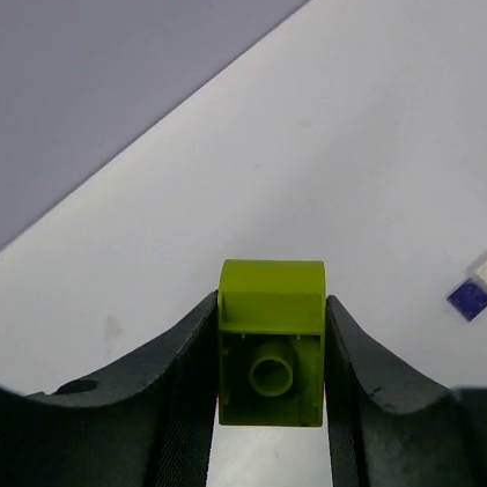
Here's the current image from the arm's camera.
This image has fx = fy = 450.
Moving the lime green brick seen at 271,344 toward the dark purple brick seen at 469,301: is that a move to the left or to the right in this view?

right

Looking at the gripper camera image, is the dark purple brick seen at 469,301 narrower than 20 mm? (Y/N)

N

Does sliding the dark purple brick seen at 469,301 across to the lime green brick seen at 271,344 bring it closer to the camera or take it farther from the camera?

closer

